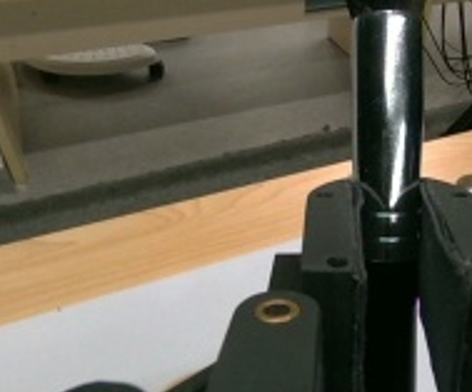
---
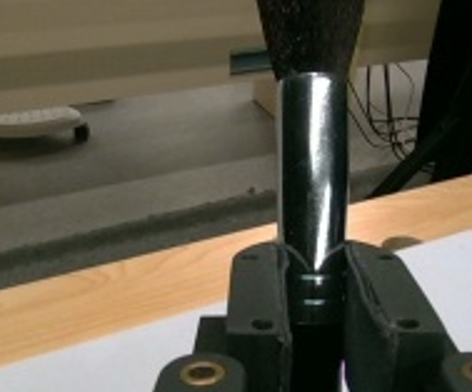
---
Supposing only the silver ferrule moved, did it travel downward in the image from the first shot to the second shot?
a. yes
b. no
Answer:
a
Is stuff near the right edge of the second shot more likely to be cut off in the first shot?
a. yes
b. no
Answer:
a
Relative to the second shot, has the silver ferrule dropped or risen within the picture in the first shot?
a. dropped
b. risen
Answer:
b
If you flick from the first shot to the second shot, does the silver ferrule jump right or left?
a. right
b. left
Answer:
b
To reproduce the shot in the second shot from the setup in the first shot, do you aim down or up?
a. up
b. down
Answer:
a
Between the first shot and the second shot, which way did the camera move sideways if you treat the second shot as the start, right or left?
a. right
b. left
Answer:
b
